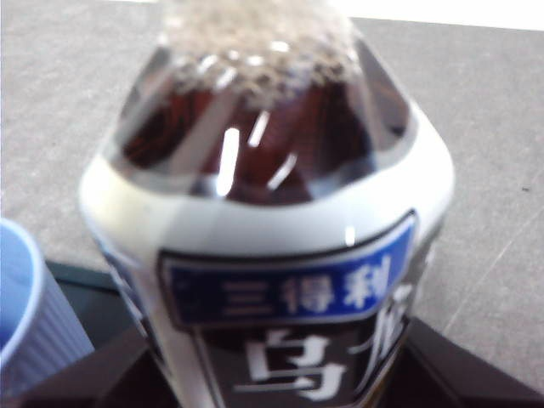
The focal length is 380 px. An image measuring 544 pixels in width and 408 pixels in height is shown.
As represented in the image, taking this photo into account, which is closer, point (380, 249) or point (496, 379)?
point (496, 379)

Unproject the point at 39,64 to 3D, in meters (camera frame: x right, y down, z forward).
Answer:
(-0.266, -0.154, 0.427)

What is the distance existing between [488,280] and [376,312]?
205 mm

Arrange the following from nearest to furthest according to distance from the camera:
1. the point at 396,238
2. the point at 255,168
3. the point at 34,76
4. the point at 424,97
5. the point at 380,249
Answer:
the point at 255,168 → the point at 380,249 → the point at 396,238 → the point at 424,97 → the point at 34,76

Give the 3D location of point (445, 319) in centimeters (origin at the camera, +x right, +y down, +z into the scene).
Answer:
(9.7, 6.8, 22.3)

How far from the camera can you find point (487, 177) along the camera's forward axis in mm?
302

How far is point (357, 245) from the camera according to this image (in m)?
0.081

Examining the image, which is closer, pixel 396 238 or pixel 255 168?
pixel 255 168

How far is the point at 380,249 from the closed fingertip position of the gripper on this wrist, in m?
0.041

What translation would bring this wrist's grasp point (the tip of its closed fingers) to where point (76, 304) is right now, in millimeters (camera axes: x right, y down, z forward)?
(-120, 31, 105)

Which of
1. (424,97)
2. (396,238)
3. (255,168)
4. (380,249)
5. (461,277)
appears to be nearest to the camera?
(255,168)

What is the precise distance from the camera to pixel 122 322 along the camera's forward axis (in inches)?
8.65

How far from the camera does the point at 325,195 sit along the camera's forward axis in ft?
0.229

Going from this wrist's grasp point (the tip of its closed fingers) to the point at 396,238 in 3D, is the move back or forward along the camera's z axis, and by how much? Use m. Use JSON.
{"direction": "forward", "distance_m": 0.057}

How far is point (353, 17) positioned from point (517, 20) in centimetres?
19.9

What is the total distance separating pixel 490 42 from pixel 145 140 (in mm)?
499

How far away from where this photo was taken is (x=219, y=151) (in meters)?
0.065

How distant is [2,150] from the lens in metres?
0.328

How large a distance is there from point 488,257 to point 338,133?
19.7 centimetres

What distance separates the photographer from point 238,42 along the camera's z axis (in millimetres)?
124

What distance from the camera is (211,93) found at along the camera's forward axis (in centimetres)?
9.7

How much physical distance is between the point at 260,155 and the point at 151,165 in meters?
0.023

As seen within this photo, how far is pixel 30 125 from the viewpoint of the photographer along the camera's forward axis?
35.1 cm

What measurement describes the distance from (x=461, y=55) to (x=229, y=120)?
1.473 feet

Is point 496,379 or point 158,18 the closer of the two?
point 496,379

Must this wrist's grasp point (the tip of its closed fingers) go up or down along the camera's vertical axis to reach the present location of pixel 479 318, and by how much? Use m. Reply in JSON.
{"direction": "down", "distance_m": 0.037}

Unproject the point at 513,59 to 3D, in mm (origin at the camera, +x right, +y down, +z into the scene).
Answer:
(261, -159, 427)
